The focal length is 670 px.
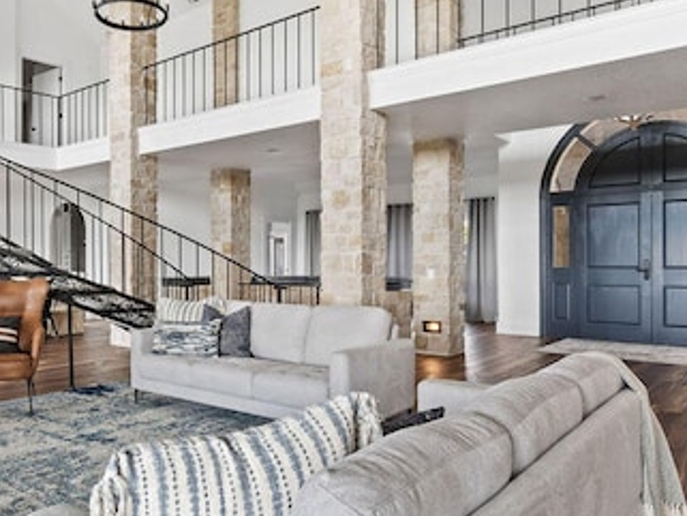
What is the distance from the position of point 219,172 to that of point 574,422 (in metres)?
8.90

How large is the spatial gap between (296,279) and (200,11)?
4.79 m

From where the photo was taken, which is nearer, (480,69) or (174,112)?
(480,69)

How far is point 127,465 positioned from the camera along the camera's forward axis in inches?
47.3

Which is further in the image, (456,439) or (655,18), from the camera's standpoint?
(655,18)

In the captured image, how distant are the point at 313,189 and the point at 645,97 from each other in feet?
26.1

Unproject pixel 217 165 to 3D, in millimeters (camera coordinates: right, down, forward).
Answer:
(-1924, -1363, 9916)

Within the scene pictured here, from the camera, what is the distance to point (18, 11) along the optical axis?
10.8 m

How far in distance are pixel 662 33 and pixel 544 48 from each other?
77 centimetres

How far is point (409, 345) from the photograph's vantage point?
186 inches

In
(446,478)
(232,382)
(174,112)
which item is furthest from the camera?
(174,112)

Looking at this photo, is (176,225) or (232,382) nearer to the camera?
(232,382)

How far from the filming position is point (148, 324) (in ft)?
21.3

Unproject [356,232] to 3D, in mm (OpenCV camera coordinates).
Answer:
(87, -231, 6507)

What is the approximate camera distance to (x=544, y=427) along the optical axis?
5.66ft

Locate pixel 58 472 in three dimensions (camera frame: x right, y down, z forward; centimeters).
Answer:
(-150, 113, 324)

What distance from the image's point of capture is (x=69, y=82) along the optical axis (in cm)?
1165

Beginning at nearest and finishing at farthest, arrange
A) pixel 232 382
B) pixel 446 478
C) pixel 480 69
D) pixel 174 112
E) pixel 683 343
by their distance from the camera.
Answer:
pixel 446 478 → pixel 232 382 → pixel 480 69 → pixel 683 343 → pixel 174 112

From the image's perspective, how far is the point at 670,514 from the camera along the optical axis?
2581mm

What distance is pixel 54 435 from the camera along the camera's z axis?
12.8 feet

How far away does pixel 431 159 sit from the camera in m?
8.34

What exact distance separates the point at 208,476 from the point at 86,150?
8924 mm

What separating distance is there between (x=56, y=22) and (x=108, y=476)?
12109 millimetres
